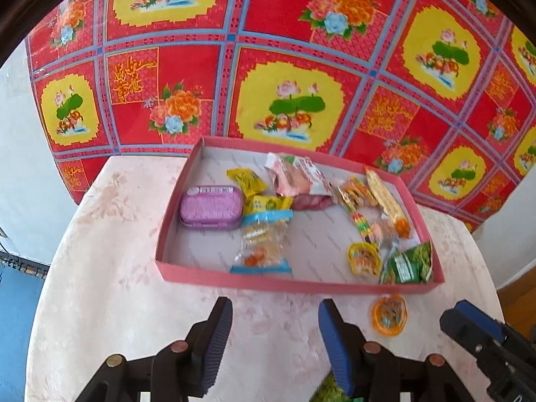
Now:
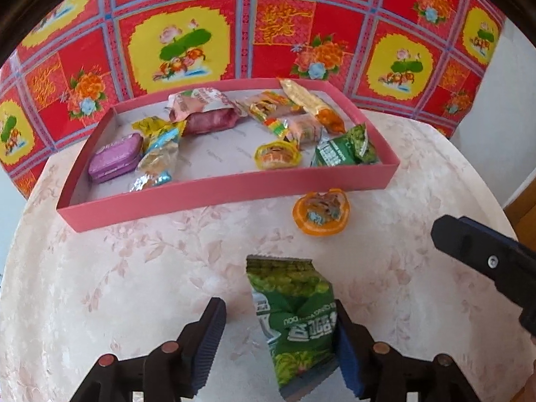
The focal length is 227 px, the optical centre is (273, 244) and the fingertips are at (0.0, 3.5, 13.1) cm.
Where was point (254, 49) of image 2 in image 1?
[355, 134]
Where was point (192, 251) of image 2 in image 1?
[295, 332]
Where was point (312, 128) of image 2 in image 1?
[390, 235]
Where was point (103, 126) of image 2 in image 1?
[193, 159]
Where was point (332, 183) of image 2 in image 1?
[399, 292]
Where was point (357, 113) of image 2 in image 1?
[418, 218]
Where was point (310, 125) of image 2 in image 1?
[389, 232]
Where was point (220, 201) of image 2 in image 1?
[319, 292]
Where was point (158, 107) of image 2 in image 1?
[250, 156]
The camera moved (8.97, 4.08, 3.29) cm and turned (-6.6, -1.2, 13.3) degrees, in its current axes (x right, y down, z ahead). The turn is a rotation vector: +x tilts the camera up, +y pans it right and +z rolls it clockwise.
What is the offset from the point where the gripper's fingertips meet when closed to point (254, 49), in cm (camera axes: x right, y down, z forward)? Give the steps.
Match in image 1: (355, 134)
Lens distortion: too large to triangulate
Depth ≈ 18.4 cm
Right of the camera ≈ -2.1 cm
Down from the camera ≈ -21.8 cm
From the fingertips = (right, down, depth) - fingertips = (-2.1, -21.8, 18.4) - (0.0, 3.5, 13.1) = (-2.1, -25.3, 5.3) cm
Between the fingers? no
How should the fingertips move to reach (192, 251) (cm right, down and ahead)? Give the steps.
Match in image 1: (295, 332)
Lens distortion: small
Without the rotation = (295, 332) rotated by (6.6, 1.2, -13.3) degrees = (315, 296)
Shift in x = 315 - 192 = 123 px
Pixels from centre = 315 - 273 = 42 px
Depth = (focal length · move right - pixels from centre · move ahead) / shift = (227 · 8.97 - 42 · 3.29) / 123 = (2036.19 - 138.18) / 123 = 1898.01 / 123 = 15.4 cm
Right of the camera ≈ -5.8 cm
Down from the camera ≈ 0.5 cm
From the fingertips = (right, down, depth) - fingertips = (-5.8, 0.5, 15.4) - (0.0, 3.5, 13.1) = (-5.8, -3.0, 2.3) cm
Between the fingers? no
